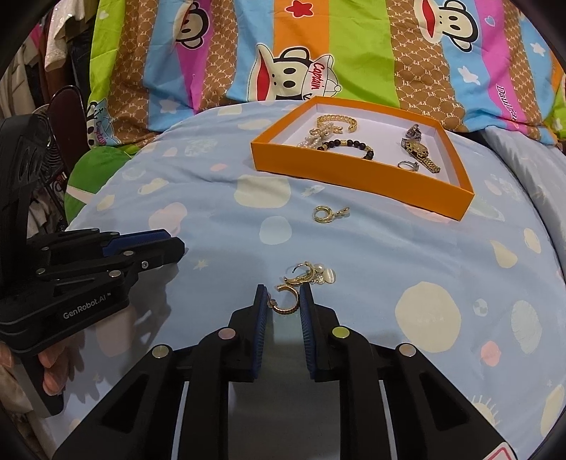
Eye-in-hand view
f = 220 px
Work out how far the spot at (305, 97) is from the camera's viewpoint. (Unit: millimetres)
396
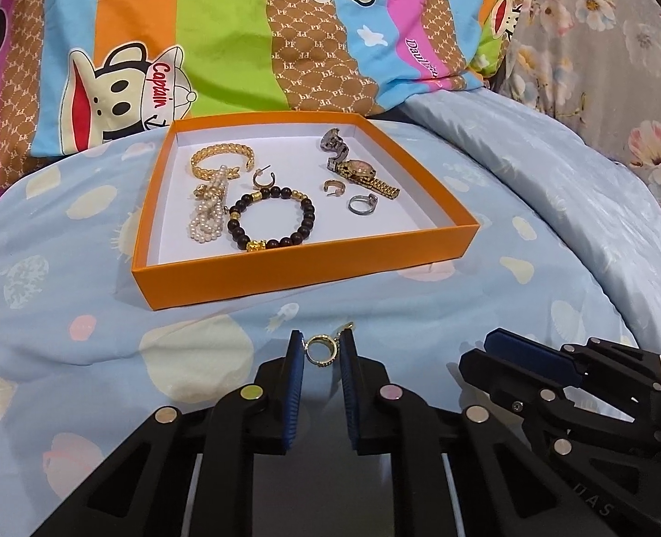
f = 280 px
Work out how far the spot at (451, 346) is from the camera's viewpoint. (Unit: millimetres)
144
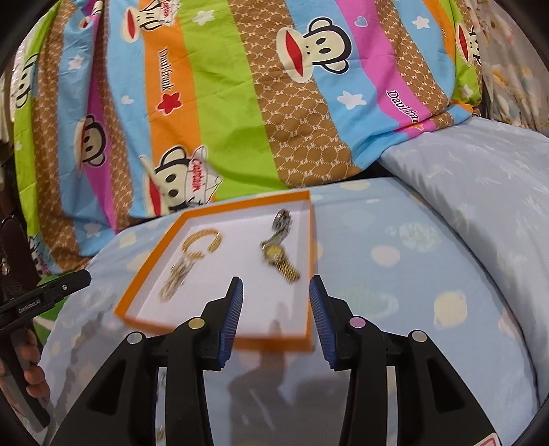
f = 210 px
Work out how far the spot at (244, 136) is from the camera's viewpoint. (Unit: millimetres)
415
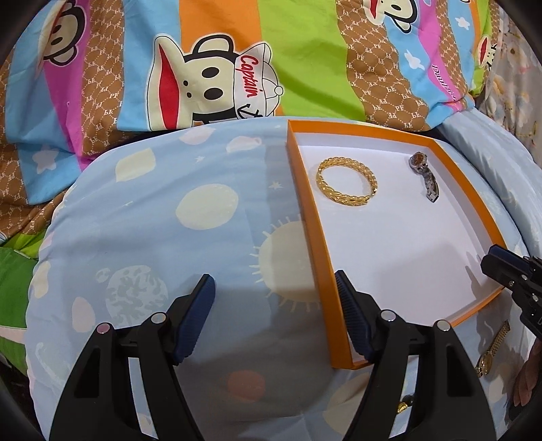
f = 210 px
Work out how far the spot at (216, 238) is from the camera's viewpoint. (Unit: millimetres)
141
